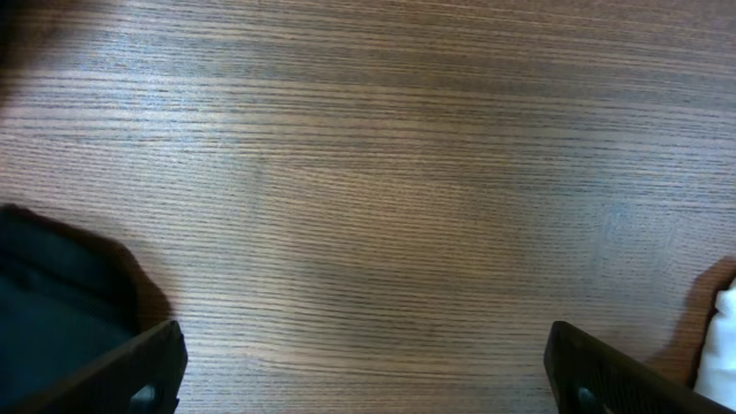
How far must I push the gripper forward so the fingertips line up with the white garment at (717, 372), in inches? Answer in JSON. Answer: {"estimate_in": 2.6}
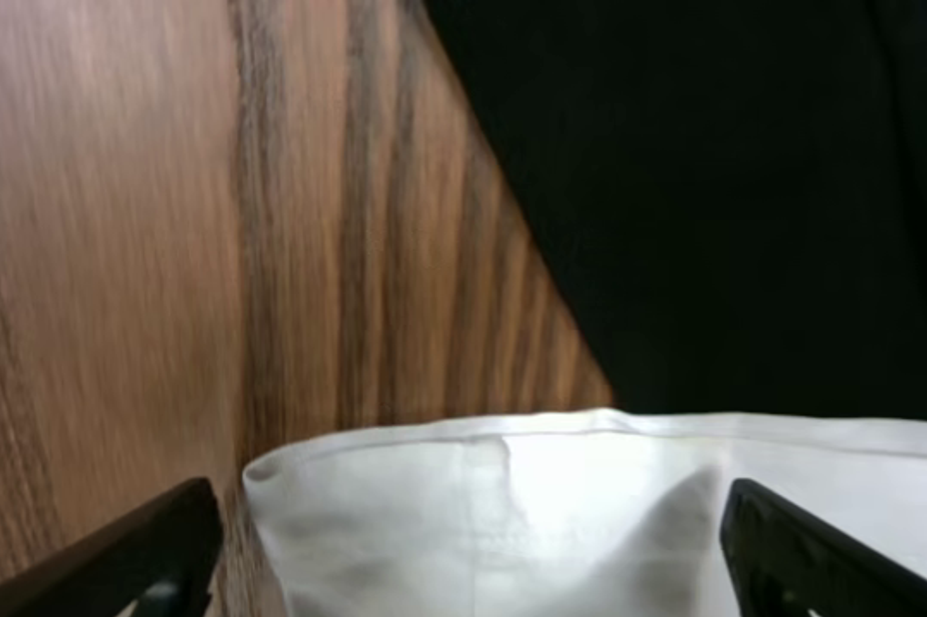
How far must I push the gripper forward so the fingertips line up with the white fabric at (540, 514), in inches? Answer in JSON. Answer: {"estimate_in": 0.5}
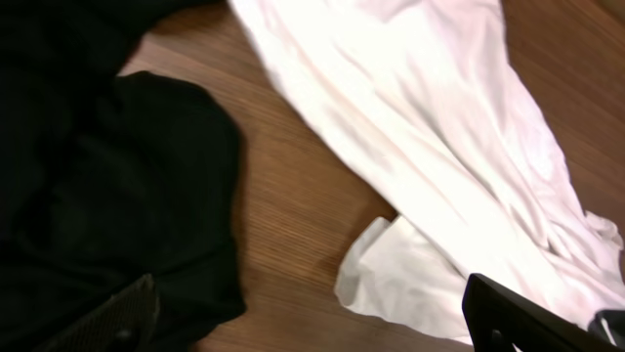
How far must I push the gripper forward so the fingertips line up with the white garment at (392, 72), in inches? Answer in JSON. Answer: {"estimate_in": 8.2}
